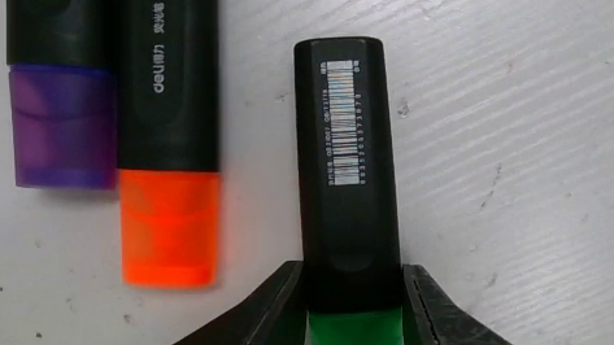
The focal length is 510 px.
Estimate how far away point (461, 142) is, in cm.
14.7
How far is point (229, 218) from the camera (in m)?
0.151
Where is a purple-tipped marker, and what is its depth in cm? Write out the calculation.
Position in the image: (57, 56)
Edges: (6, 45), (111, 43)
Apparent size = sqrt((111 - 6)^2 + (45 - 43)^2) = 105 px
Physical size: about 2.6 cm
Distance from the camera = focal length * physical size / apparent size = 510 * 2.6 / 105 = 12.6 cm
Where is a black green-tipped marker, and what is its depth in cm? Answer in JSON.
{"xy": [343, 147], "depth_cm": 13.3}
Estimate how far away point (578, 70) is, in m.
0.144
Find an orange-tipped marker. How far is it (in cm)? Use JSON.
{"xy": [168, 95], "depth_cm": 13.1}
